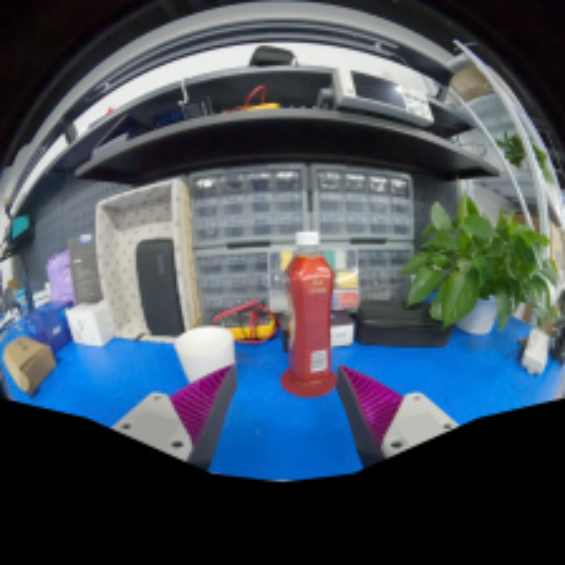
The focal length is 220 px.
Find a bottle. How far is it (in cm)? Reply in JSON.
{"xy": [308, 374], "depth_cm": 30.8}
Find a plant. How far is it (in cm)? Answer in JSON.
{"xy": [467, 261], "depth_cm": 28.8}
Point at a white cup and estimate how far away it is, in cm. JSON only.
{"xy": [205, 356], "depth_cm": 25.7}
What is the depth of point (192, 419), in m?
0.08
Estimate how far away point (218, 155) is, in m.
0.49
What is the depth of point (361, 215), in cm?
49.1
